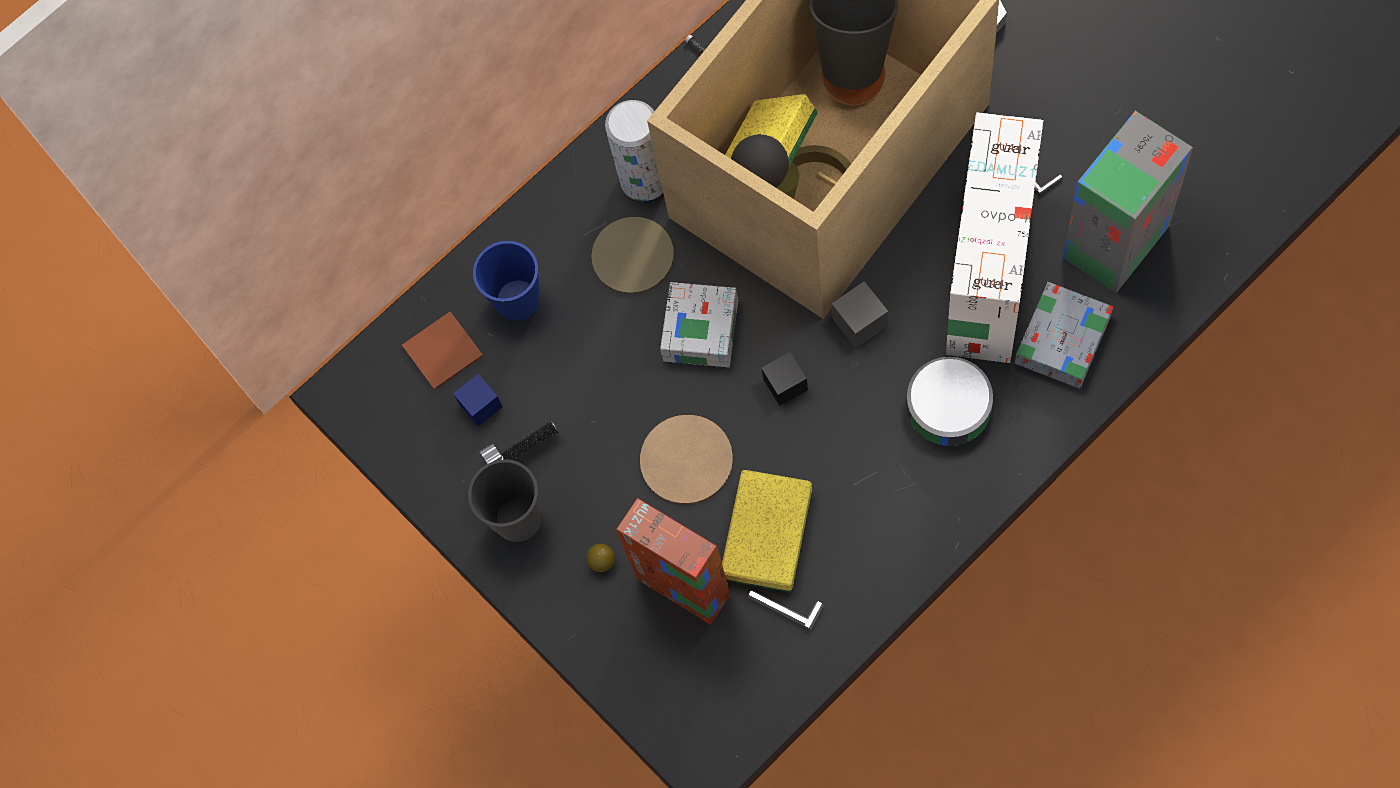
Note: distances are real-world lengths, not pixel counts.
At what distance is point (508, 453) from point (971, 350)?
47.6cm

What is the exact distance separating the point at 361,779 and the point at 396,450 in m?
0.680

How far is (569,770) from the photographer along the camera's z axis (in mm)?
2644

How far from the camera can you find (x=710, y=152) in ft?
6.530

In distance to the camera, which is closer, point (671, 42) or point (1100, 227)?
point (1100, 227)

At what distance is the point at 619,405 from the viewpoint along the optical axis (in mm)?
2145

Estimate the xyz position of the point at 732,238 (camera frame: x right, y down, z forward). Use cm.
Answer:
(3.3, -15.8, 213.4)

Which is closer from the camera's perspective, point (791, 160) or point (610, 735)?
point (791, 160)

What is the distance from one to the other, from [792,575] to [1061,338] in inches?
14.25

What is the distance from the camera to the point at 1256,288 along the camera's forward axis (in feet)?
9.152

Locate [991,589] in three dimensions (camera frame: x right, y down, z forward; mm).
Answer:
(372, 249, 2679)

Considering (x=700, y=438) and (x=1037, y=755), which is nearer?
(x=700, y=438)

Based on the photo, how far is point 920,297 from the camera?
215.9 centimetres

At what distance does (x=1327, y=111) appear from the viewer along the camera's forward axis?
2193mm

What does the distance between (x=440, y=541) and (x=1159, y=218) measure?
30.94 inches

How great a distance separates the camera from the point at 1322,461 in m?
2.701

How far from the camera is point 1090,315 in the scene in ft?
6.910
